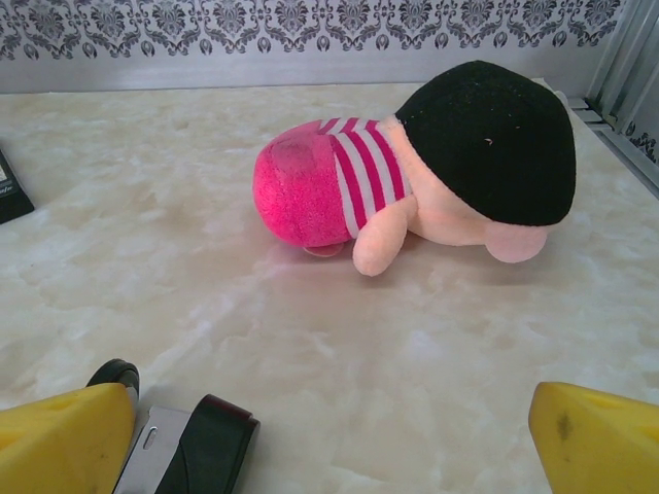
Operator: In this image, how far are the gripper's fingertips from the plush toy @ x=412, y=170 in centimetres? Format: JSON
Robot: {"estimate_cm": 15.0}
